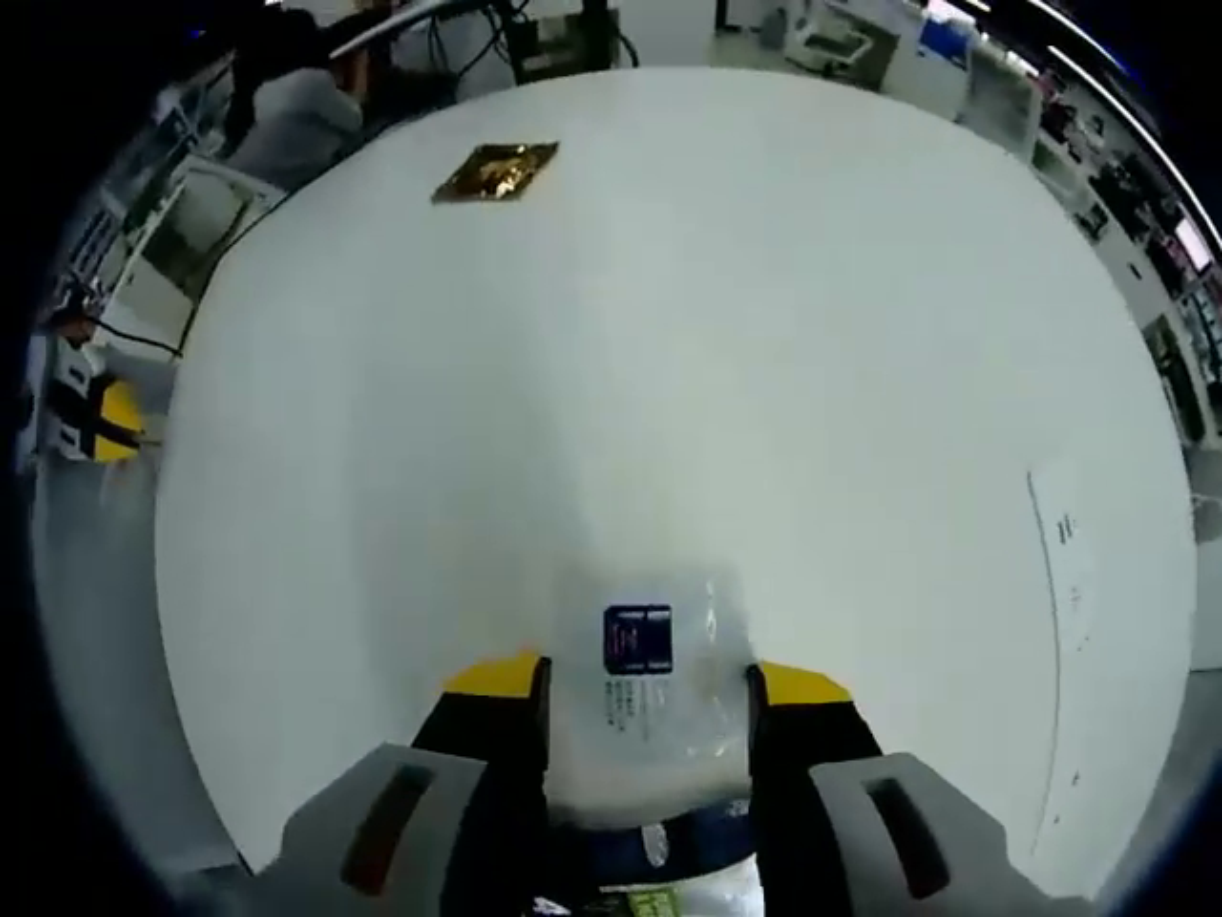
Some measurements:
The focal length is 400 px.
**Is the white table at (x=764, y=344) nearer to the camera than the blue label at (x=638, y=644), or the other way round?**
blue label

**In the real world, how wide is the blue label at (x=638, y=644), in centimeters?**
2.1

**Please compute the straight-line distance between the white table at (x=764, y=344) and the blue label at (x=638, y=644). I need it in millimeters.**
118

